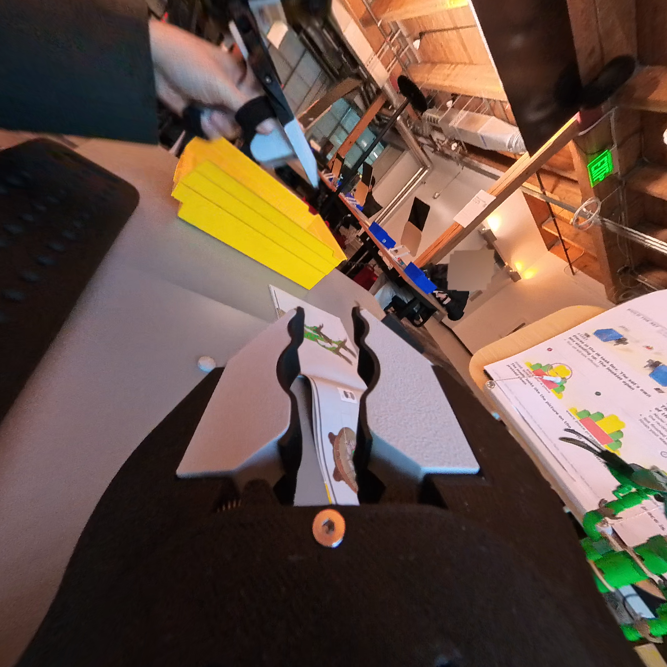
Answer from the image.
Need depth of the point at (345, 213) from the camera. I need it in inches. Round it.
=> 136
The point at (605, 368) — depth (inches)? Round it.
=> 16
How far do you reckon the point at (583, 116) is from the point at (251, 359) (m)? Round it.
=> 4.39
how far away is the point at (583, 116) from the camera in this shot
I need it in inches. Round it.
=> 113
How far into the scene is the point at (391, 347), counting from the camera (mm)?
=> 103
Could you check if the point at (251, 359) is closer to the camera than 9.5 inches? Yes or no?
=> Yes
